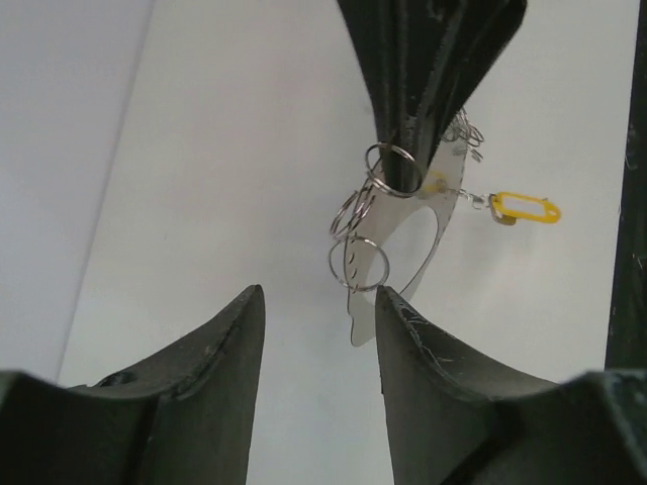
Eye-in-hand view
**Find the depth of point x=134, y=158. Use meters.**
0.685

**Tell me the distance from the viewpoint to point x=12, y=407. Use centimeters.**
3.3

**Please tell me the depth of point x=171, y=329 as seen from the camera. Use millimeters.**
563

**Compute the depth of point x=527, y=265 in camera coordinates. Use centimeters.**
36.1

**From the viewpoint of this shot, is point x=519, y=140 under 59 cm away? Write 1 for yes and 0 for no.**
1

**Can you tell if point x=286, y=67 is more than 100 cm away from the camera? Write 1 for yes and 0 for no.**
0

